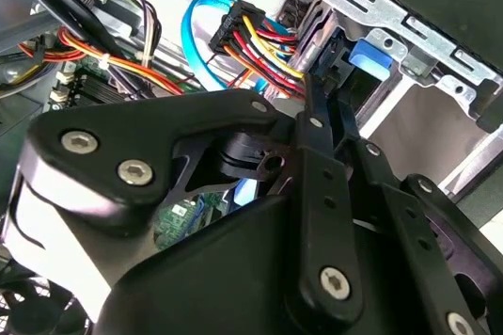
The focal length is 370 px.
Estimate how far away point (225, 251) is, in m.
0.069
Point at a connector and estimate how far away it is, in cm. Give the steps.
Location: (232, 22)
Edges: (216, 53), (254, 6)
Apparent size = √((254 - 216)² + (53 - 6)²) = 60 px
True size ≈ 2.8 cm
Depth = focal length · true size / apparent size = 370 · 2.8 / 60 = 17.3 cm
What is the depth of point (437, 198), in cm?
11.5
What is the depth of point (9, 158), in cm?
32.7
